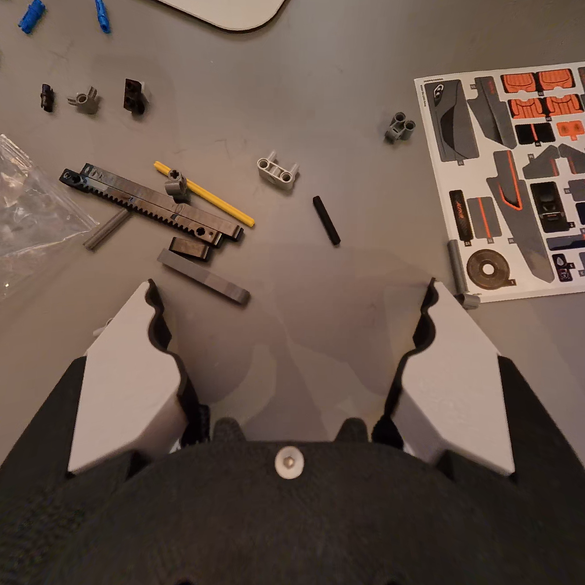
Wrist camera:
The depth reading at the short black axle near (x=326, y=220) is 6 in.
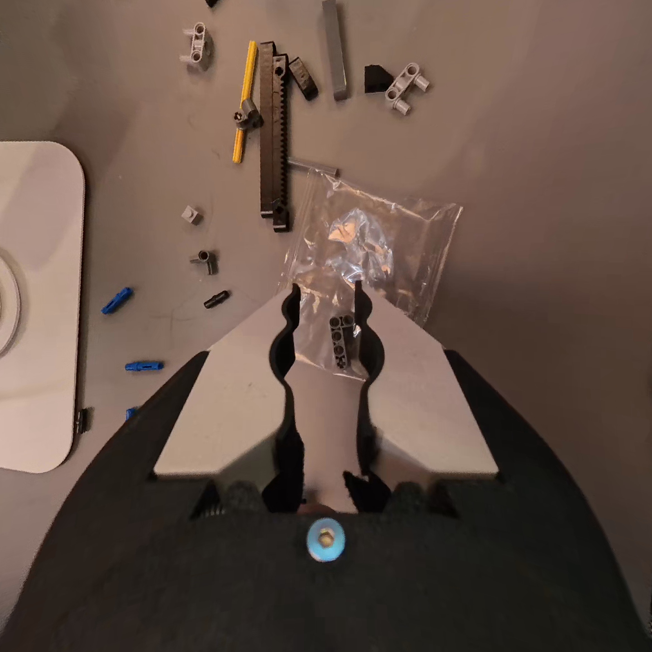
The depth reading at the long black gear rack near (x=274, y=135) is 7 in.
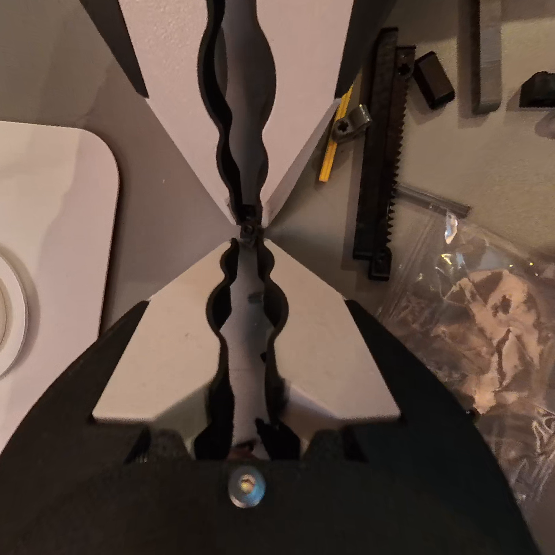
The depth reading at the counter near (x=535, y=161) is 6 in.
